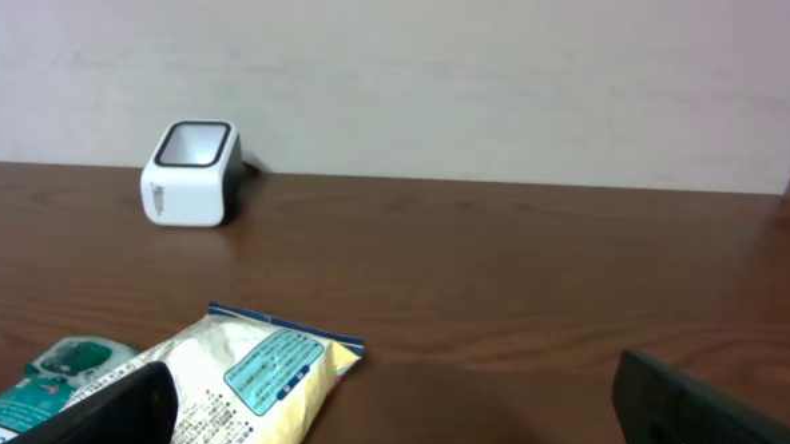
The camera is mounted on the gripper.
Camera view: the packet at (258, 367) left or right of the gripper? left
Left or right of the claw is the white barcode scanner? left
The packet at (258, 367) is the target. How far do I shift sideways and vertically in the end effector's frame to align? left by 7.7 cm and down by 10.6 cm
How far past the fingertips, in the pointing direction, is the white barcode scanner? 35.9 cm
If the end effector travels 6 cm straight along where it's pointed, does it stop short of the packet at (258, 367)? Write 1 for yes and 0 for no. 1
